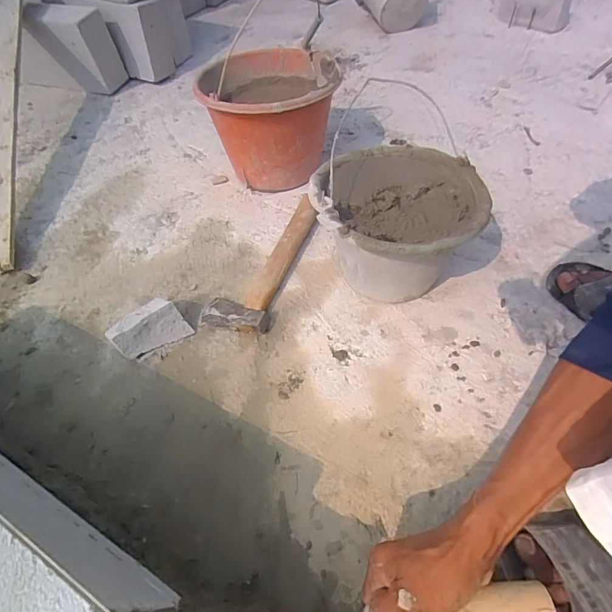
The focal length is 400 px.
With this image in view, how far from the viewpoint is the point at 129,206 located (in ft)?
2.887

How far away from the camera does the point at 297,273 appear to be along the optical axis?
0.703 m

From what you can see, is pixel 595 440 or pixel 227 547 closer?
pixel 595 440

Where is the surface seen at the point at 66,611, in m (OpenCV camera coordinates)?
(-0.141, 0.179, 0.237)

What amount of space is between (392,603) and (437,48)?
137.8 centimetres

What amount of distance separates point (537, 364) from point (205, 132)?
0.932 metres

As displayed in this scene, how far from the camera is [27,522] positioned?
34.8 centimetres

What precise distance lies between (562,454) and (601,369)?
7.6 centimetres

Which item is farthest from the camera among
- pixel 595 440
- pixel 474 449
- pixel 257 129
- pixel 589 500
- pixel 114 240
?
pixel 114 240

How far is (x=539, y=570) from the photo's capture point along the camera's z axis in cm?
40.9

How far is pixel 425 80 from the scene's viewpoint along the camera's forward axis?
108.5 centimetres

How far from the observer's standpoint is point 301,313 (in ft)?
2.137

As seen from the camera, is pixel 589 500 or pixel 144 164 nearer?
pixel 589 500

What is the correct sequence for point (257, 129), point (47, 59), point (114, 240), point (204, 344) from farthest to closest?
point (47, 59) > point (114, 240) > point (257, 129) > point (204, 344)

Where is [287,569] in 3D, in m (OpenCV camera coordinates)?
(-0.021, 0.282, 0.437)

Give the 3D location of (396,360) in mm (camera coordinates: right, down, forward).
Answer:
(130, 78, 584)

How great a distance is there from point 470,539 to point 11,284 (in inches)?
33.75

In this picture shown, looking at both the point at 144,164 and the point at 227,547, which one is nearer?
the point at 227,547

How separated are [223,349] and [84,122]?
949 mm

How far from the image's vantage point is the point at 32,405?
1.917ft

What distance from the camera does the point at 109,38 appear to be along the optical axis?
116.3 cm

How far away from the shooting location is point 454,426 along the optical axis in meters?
0.521

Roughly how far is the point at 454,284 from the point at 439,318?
0.076m
